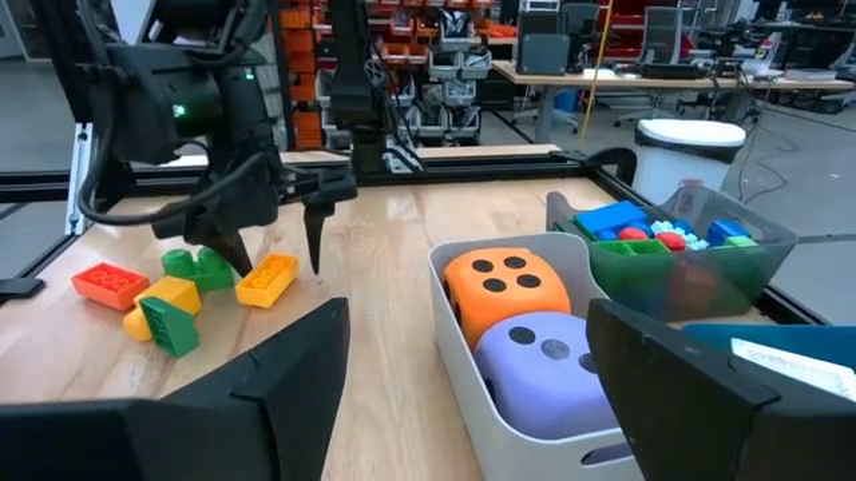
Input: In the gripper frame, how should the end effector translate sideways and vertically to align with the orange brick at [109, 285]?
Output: left: 30.9 cm / down: 12.0 cm
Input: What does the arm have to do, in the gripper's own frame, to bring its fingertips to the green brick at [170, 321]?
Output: left: 21.7 cm / down: 12.1 cm / forward: 19.9 cm
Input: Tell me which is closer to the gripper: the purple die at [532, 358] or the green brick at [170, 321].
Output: purple die
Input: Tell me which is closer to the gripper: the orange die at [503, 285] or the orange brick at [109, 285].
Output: orange die
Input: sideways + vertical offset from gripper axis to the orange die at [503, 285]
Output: right: 4.1 cm / down: 8.0 cm
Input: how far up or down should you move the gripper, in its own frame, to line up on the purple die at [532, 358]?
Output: down: 9.1 cm
